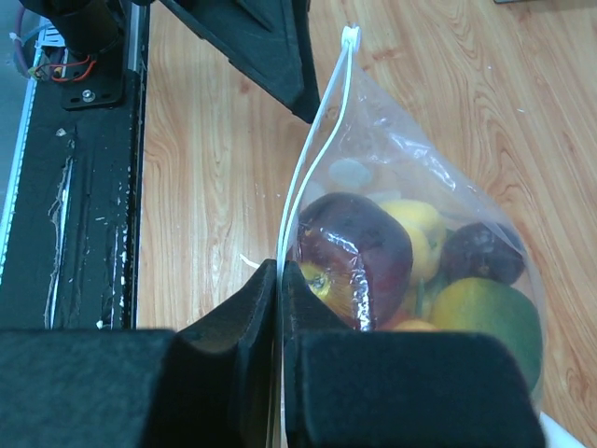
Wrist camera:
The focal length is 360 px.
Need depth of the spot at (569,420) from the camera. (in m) 0.280 meters
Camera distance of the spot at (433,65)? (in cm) 41.7 centimeters
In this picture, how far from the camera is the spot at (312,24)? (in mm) 450 millimeters
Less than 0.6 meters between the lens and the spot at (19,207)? yes
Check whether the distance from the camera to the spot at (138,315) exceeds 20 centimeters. yes
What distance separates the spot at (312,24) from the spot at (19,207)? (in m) 0.392 meters
